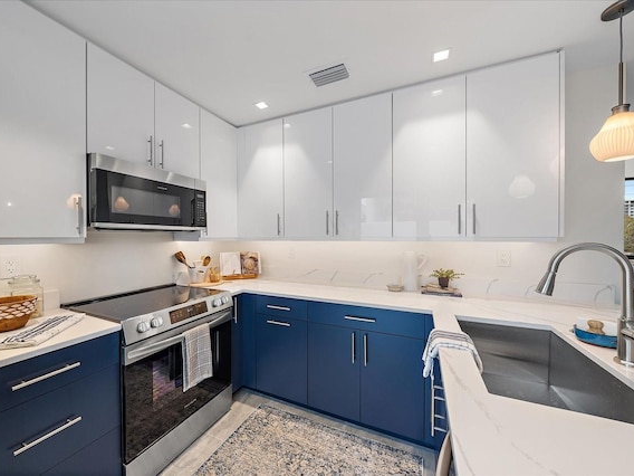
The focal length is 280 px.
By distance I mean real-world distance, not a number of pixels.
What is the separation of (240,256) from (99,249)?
1.24 metres

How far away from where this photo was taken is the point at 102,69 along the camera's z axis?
158 cm

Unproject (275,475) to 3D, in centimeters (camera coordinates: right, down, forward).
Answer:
(-25, 137, 161)

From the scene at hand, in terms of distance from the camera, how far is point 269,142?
258 centimetres

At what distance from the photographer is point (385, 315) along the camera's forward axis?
1.89m

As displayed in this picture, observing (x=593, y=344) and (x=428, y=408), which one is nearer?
(x=593, y=344)

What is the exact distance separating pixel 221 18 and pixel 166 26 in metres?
0.31

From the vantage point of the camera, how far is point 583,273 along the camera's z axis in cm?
195

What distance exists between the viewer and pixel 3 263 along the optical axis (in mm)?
1445

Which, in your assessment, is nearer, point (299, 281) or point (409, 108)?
point (409, 108)

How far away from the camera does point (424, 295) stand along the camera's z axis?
84.6 inches

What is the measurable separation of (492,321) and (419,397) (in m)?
0.66

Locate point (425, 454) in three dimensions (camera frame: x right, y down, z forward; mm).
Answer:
(680, 1363, 1804)

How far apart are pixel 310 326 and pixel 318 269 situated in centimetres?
72

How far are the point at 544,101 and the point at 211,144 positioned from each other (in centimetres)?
239

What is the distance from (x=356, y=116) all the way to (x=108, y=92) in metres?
1.67

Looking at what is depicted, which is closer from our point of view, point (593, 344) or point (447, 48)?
point (593, 344)

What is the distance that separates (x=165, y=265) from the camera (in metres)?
2.38

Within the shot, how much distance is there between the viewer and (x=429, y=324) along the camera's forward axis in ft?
5.78

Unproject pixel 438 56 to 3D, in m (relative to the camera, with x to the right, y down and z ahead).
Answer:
(0.73, -1.11, 1.75)

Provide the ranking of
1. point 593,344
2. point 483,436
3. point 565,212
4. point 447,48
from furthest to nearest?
point 565,212
point 447,48
point 593,344
point 483,436

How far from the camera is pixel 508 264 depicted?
2.11 meters

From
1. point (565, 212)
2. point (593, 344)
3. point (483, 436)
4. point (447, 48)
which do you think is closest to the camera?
point (483, 436)
